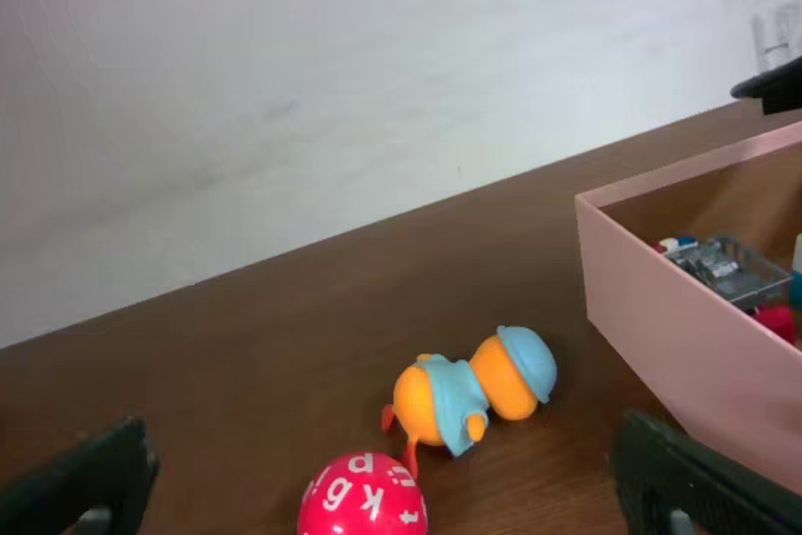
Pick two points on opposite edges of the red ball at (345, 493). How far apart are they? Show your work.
Real size ≈ 5.6 cm
Endpoints: (303, 493), (422, 493)
Size in the image = 422 − 303 = 119 px
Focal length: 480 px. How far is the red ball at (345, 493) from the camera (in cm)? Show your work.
Distance from the camera = focal length × real size ÷ size in the image = 480 × 5.6 ÷ 119 = 22.6 cm
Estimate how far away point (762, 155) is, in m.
0.295
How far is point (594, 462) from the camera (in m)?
0.258
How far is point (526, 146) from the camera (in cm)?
60.4
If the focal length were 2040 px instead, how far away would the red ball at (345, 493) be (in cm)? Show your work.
Distance from the camera = focal length × real size ÷ size in the image = 2040 × 5.6 ÷ 119 = 96.0 cm
